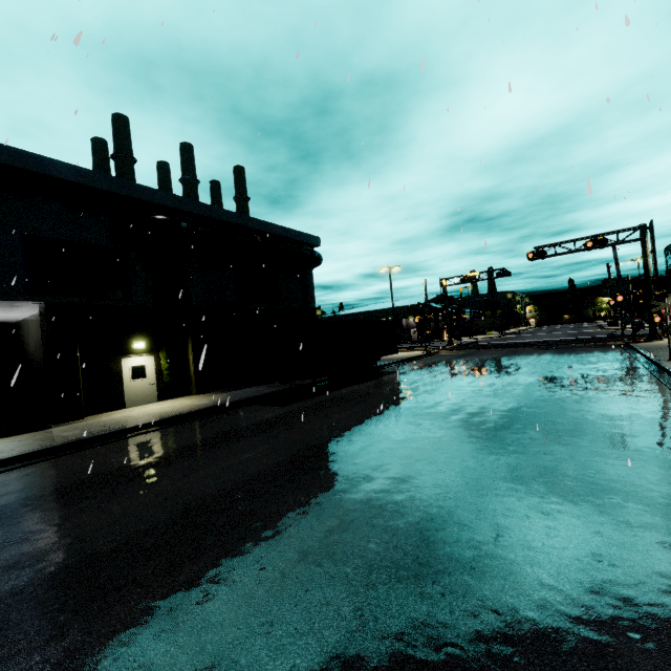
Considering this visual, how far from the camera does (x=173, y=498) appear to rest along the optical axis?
631 cm

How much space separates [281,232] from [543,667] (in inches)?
937

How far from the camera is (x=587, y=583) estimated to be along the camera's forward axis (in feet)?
11.3

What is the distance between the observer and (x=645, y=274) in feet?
83.6

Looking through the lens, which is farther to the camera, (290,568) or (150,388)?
(150,388)

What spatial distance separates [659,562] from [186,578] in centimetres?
536

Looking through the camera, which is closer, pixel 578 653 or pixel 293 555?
pixel 578 653

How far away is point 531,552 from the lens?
3.97m

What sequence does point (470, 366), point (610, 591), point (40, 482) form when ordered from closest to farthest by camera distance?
point (610, 591) → point (40, 482) → point (470, 366)

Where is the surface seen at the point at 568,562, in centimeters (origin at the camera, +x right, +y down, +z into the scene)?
(260, 253, 375)

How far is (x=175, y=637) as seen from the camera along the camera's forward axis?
3.23 m

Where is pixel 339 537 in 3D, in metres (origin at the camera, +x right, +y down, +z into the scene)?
(0.05, 2.77, 4.61)

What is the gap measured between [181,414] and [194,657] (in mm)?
11174

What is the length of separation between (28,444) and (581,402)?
17487 millimetres

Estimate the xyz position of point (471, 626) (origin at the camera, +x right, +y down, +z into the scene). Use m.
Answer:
(1.24, 2.66, 3.06)

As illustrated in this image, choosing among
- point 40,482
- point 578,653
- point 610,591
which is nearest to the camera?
point 578,653

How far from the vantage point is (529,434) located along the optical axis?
8.02m

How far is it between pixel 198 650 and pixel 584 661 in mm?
3271

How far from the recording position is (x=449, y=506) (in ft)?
16.8

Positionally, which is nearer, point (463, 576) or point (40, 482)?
point (463, 576)

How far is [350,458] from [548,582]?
445 centimetres

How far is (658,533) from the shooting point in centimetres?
409

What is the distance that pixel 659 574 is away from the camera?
3.47m
